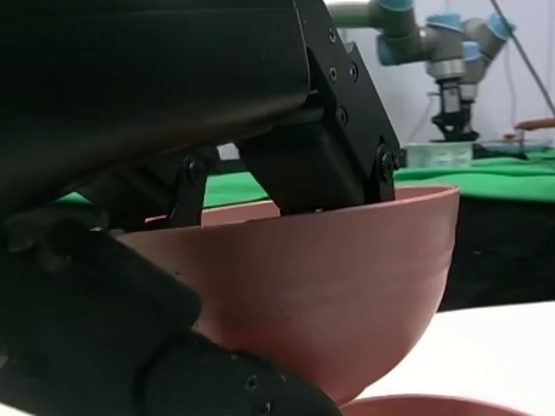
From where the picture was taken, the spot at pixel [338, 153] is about 13.1 cm away.
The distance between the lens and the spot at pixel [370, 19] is 122.6 cm.
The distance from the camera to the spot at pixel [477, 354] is 42.3 cm.
